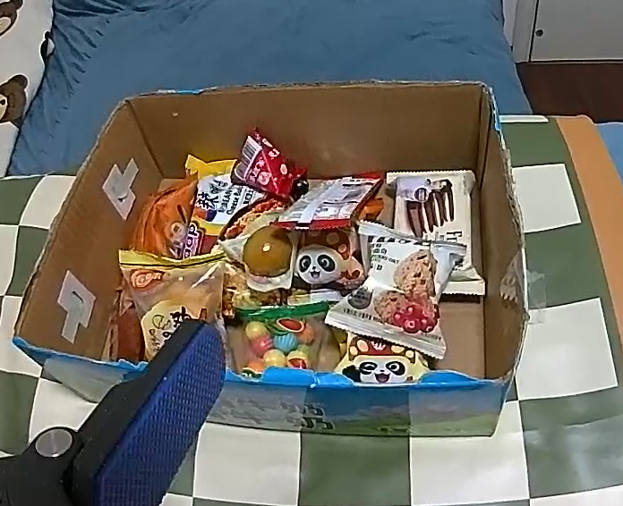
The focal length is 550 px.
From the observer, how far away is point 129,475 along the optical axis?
0.275 ft

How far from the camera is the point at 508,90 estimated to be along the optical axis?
109.4 centimetres

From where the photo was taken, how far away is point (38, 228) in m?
0.511

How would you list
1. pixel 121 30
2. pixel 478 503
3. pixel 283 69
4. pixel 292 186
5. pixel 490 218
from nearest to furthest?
pixel 478 503, pixel 490 218, pixel 292 186, pixel 283 69, pixel 121 30

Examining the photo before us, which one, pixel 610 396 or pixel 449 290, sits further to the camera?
pixel 449 290

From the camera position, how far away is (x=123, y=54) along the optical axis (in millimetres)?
1372

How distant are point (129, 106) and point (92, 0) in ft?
4.443

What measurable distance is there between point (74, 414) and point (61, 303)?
9.3cm

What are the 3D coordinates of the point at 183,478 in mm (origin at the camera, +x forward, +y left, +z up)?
(384, 103, -169)

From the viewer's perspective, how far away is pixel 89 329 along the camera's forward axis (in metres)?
0.433

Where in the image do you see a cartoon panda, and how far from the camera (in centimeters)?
(319, 263), 42.0 centimeters

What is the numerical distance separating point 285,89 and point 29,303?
0.264 m

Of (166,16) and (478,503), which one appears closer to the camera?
(478,503)

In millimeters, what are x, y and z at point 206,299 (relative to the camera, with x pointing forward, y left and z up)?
(394, 76, -35)

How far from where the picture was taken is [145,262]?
0.400m

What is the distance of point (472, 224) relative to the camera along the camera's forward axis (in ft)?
1.398

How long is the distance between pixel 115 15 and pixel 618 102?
170.7 centimetres

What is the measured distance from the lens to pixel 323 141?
47.5 cm
